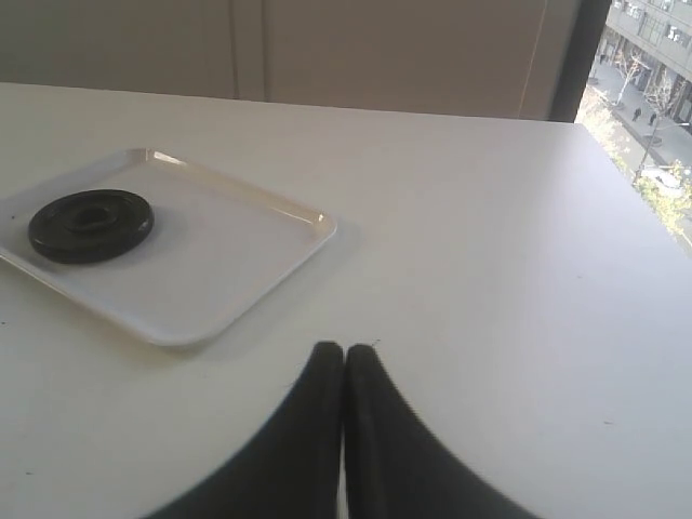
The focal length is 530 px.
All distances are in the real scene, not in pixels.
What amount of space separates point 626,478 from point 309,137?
0.43m

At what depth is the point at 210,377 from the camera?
306 mm

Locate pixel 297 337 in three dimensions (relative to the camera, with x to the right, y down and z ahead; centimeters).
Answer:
(-2.9, 6.3, 33.3)

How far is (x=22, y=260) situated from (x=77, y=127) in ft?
0.86

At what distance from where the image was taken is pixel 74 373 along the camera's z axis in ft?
1.01

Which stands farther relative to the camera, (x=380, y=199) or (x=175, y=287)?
(x=380, y=199)

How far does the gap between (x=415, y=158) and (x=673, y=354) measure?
29.3cm

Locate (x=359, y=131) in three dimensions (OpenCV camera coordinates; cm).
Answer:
(1.7, -11.8, 59.9)

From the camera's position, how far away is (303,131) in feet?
1.97

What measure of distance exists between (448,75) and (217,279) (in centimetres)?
54.9

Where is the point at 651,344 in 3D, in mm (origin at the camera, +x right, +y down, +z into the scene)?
(188, 66, 329)

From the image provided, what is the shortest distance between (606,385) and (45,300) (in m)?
0.36

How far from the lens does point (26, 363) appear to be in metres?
0.31

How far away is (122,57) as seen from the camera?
0.79m

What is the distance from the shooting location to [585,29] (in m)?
0.78

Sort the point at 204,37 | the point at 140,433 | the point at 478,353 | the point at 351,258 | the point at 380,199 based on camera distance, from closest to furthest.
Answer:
the point at 140,433 → the point at 478,353 → the point at 351,258 → the point at 380,199 → the point at 204,37

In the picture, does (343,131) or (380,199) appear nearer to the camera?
(380,199)

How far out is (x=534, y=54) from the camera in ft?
2.57

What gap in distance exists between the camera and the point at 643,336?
335 mm

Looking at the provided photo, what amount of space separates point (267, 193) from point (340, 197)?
65mm

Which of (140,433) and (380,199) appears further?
(380,199)

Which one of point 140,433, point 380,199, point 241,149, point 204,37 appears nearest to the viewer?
point 140,433

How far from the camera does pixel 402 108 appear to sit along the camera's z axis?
32.31 inches
